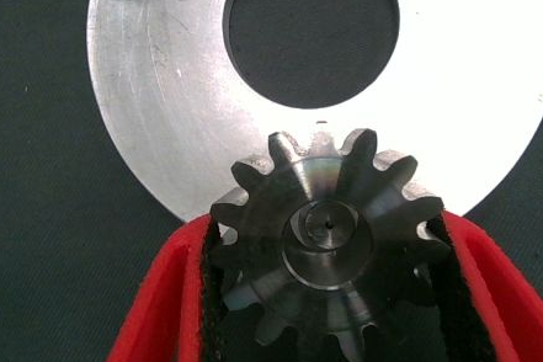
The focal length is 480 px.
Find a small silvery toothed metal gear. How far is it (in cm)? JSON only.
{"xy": [334, 246], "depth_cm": 8.6}
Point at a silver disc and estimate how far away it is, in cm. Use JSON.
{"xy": [457, 99], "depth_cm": 12.7}
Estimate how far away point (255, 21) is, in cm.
14.4
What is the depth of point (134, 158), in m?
0.14
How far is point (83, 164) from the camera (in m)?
0.15
